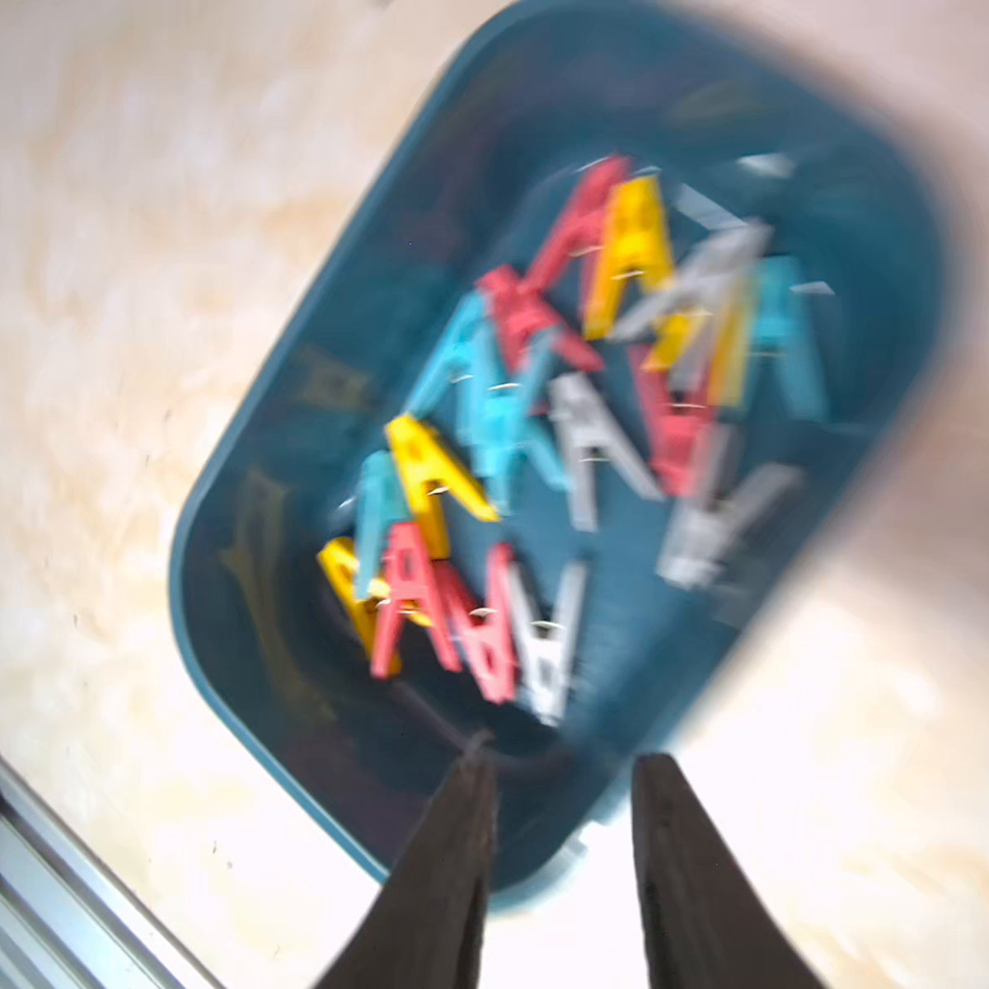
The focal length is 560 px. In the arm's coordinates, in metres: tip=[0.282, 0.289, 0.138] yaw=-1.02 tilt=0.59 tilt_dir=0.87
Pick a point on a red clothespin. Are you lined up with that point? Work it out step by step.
Red clothespin: at (674, 420)
Going straight down, the gripper lands at: (631, 663)
Gap right in the image: about 0.017 m
Gap up in the image: about 0.087 m
Image right, in the arm's axes = (cos(yaw), sin(yaw)) = (cos(-1.02), sin(-1.02)) = (0.523, -0.852)
Image up, in the arm's axes = (-sin(yaw), cos(yaw)) = (0.852, 0.523)
Move = gap right * image right + gap up * image up = 0.017 * (0.523, -0.852) + 0.087 * (0.852, 0.523) = (0.083, 0.031) m
Goal = tip + move = (0.282, 0.289) + (0.083, 0.031) = (0.365, 0.320) m
Length of the move = sqrt(0.083^2 + 0.031^2) = 0.089 m
Lined up (within 0.02 m)? 0.089 >= 0.02, so no
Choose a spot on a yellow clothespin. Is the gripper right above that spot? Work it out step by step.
Yellow clothespin: at (432, 471)
Going straight down, the gripper lands at: (631, 663)
Gap right in the image: about -0.080 m
Gap up in the image: about 0.071 m
Image right, in the arm's axes = (cos(yaw), sin(yaw)) = (cos(-1.02), sin(-1.02)) = (0.523, -0.852)
Image up, in the arm's axes = (-sin(yaw), cos(yaw)) = (0.852, 0.523)
Move = gap right * image right + gap up * image up = -0.080 * (0.523, -0.852) + 0.071 * (0.852, 0.523) = (0.019, 0.105) m
Goal = tip + move = (0.282, 0.289) + (0.019, 0.105) = (0.301, 0.394) m
Length of the move = sqrt(0.019^2 + 0.105^2) = 0.107 m
Lined up (within 0.02 m)? 0.107 >= 0.02, so no
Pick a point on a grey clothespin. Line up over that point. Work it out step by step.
Grey clothespin: at (591, 438)
Going straight down, the gripper lands at: (631, 663)
Gap right in the image: about -0.014 m
Gap up in the image: about 0.082 m
Image right, in the arm's axes = (cos(yaw), sin(yaw)) = (cos(-1.02), sin(-1.02)) = (0.523, -0.852)
Image up, in the arm's axes = (-sin(yaw), cos(yaw)) = (0.852, 0.523)
Move = gap right * image right + gap up * image up = -0.014 * (0.523, -0.852) + 0.082 * (0.852, 0.523) = (0.063, 0.055) m
Goal = tip + move = (0.282, 0.289) + (0.063, 0.055) = (0.345, 0.344) m
Length of the move = sqrt(0.063^2 + 0.055^2) = 0.084 m
Lined up to begin with (within 0.02 m)? 0.084 >= 0.02, so no
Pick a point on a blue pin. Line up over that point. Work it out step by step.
Blue pin: at (382, 503)
Going straight down, the gripper lands at: (631, 663)
Gap right in the image: about -0.100 m
Gap up in the image: about 0.059 m
Image right, in the arm's axes = (cos(yaw), sin(yaw)) = (cos(-1.02), sin(-1.02)) = (0.523, -0.852)
Image up, in the arm's axes = (-sin(yaw), cos(yaw)) = (0.852, 0.523)
Move = gap right * image right + gap up * image up = -0.100 * (0.523, -0.852) + 0.059 * (0.852, 0.523) = (-0.002, 0.116) m
Goal = tip + move = (0.282, 0.289) + (-0.002, 0.116) = (0.280, 0.405) m
Length of the move = sqrt((-0.002)^2 + 0.116^2) = 0.116 m
Lined up to begin with (within 0.02 m)? 0.116 >= 0.02, so no
